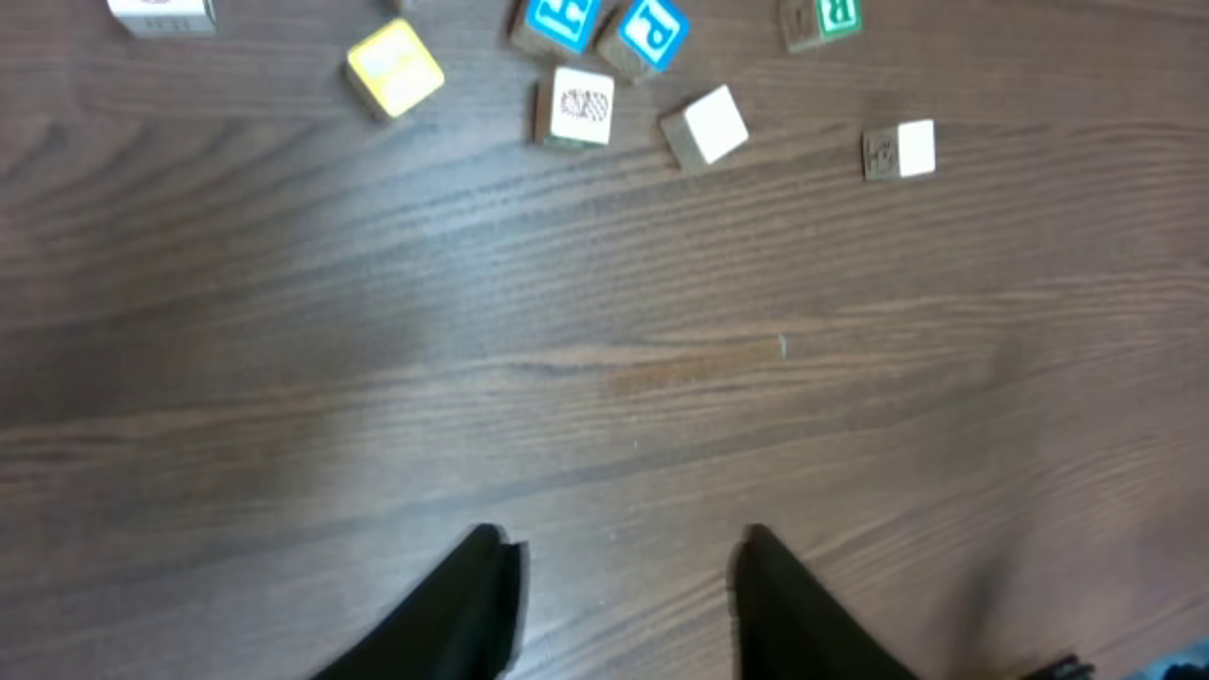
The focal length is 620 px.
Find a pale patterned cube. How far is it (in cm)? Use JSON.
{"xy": [707, 129], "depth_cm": 31.9}
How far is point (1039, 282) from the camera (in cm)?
48.3
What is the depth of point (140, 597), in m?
0.28
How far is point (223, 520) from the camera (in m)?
0.29
